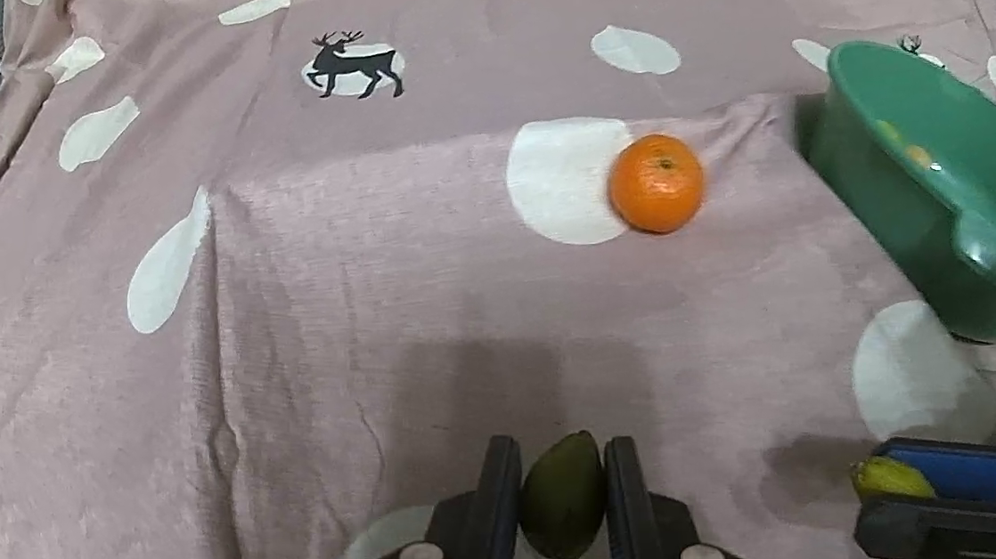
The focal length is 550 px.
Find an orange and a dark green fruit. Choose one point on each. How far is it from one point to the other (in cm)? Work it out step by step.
Orange: pixel (657, 179), depth ≈ 23.0 cm
Dark green fruit: pixel (564, 492), depth ≈ 11.1 cm
Difference in the image plane ≈ 10.4 cm
Depth difference = 23.0 - 11.1 = 11.9 cm
Distance = √(difference in the image plane² + depth difference²) = √(10.4² + 11.9²) = 15.8 cm
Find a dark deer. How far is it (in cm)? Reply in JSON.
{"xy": [331, 62], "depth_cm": 31.3}
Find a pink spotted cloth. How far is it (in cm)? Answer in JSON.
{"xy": [222, 303], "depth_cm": 17.0}
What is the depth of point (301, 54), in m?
0.315
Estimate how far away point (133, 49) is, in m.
0.299
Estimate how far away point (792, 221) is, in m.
0.239
